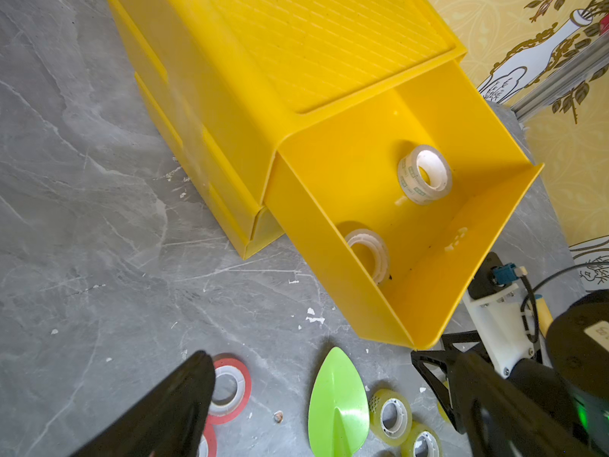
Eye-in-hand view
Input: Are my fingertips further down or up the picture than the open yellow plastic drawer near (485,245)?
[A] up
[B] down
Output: B
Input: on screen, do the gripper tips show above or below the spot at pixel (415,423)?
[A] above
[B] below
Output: A
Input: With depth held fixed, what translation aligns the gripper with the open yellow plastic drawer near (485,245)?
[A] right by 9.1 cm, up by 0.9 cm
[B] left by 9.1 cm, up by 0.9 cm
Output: A
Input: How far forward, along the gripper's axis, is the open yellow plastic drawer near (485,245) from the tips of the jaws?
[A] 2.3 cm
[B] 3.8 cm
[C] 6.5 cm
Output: C
